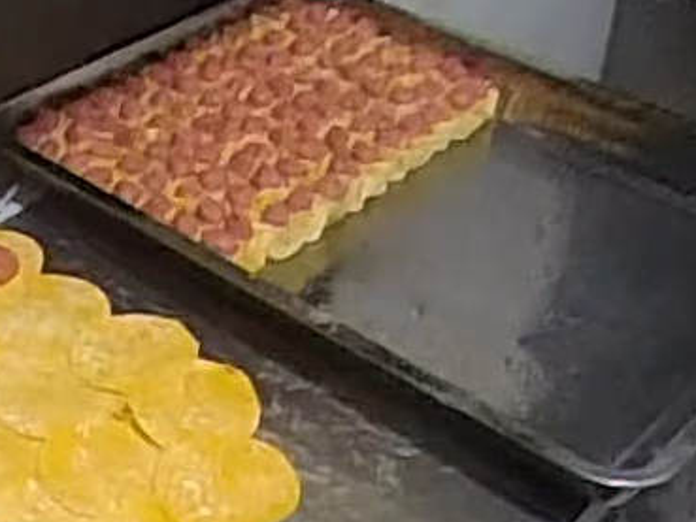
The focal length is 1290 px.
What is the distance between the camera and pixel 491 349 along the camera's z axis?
2.881 ft

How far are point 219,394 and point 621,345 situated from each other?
0.915ft

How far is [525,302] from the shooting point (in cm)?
91.8

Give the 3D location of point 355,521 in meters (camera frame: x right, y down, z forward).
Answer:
(0.004, 0.149, 0.734)

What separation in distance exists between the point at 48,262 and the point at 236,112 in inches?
8.26

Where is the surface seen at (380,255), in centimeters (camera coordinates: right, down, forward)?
(2.3, -0.4, 93.8)

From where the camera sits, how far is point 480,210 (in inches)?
38.92

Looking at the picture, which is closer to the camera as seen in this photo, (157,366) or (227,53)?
(157,366)

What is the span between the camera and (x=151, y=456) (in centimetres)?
76.8

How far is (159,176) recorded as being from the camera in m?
0.960

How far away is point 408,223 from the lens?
968 millimetres

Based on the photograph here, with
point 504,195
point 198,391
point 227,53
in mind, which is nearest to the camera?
point 198,391

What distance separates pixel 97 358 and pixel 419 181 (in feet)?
1.001

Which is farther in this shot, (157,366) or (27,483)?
(157,366)

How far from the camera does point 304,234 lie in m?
0.934

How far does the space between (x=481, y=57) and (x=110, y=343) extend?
0.408 metres

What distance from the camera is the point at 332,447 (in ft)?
2.568

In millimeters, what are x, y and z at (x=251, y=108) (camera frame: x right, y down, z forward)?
(-78, -122, 1040)

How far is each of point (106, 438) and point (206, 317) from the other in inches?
4.81

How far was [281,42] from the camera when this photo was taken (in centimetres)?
112.1

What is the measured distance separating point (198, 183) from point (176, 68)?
0.539 feet

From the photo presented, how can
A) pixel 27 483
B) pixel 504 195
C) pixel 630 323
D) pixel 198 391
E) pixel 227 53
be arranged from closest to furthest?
pixel 27 483 < pixel 198 391 < pixel 630 323 < pixel 504 195 < pixel 227 53

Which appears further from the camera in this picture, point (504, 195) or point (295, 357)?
point (504, 195)
